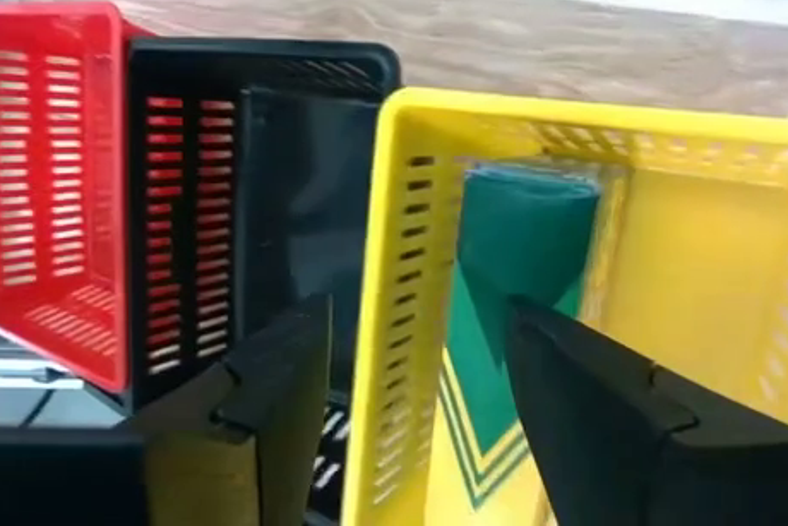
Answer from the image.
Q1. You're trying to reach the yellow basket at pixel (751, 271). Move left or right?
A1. right

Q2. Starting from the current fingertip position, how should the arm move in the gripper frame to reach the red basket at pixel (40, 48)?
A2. 16.4 cm to the left, 4.0 cm up, 17.8 cm forward

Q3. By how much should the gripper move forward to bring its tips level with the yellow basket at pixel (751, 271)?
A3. 4.7 cm

